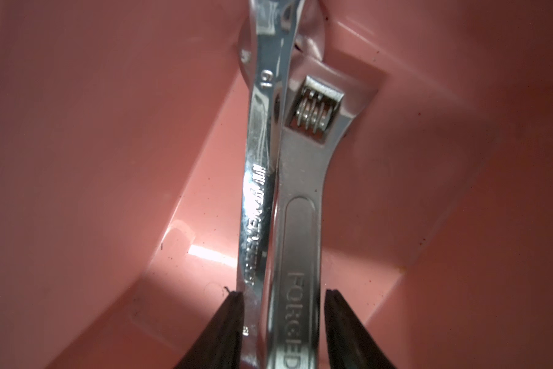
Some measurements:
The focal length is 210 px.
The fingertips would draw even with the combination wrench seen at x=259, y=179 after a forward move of 0.6 inches.
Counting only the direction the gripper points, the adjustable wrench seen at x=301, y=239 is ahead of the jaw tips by 0.2 inches.
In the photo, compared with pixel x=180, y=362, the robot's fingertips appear higher.
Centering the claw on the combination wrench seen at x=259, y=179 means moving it 0.4 inches to the left and 2.0 inches up.
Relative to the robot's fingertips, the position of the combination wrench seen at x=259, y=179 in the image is higher.
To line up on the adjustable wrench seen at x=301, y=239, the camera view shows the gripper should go up.
